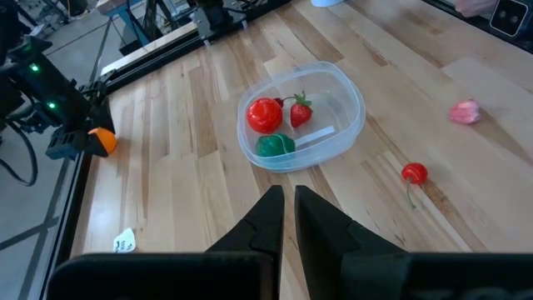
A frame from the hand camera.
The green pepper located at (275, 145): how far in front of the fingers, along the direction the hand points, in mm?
~242 mm
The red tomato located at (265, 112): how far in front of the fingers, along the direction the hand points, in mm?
~296 mm
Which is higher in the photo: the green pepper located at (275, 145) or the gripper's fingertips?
the green pepper located at (275, 145)
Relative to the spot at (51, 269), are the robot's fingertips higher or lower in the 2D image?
higher
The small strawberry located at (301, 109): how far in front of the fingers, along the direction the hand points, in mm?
~297 mm
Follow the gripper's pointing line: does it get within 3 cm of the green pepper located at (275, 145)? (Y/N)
N
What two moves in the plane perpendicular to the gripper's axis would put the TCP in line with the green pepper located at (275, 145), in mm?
left: 2 mm, then down: 58 mm
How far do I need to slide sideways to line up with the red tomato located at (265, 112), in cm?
left: 1.6 cm
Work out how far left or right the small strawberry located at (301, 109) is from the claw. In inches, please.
right: 1.4 in
